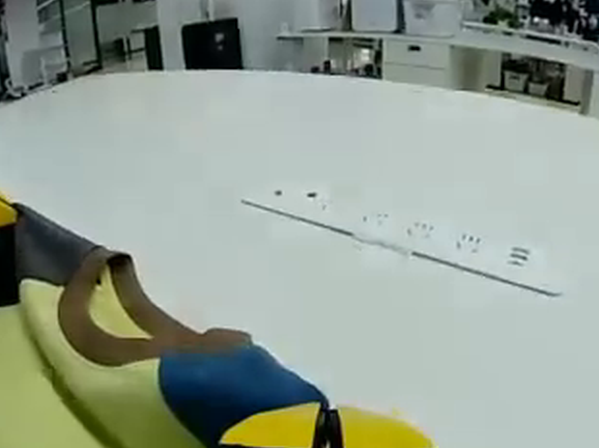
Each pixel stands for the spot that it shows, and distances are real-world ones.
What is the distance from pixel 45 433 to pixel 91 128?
0.673 meters

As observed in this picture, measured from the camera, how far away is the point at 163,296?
0.901 feet

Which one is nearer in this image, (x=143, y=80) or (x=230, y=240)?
(x=230, y=240)

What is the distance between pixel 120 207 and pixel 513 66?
4514 millimetres

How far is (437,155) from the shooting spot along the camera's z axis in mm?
463

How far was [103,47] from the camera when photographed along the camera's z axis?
4861 millimetres

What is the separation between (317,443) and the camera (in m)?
0.093

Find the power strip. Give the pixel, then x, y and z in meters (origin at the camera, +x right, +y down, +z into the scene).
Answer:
[412,238], at (0.090, 0.012, 0.317)

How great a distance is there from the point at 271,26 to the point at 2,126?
7.520 feet

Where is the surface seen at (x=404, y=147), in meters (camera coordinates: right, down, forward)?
(0.130, -0.094, 0.488)

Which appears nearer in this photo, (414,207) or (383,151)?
(414,207)

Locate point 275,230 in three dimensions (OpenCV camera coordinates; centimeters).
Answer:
(-2.0, 0.6, 33.9)

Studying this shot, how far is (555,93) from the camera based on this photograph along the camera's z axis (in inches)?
141.00

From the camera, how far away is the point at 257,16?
8.684 ft

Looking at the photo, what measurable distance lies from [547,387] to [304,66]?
2989 mm

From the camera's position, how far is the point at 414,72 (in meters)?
2.072

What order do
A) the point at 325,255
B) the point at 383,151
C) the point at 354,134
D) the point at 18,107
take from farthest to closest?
the point at 18,107 → the point at 354,134 → the point at 383,151 → the point at 325,255

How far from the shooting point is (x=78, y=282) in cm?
23.3

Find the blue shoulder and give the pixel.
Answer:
[232,400]
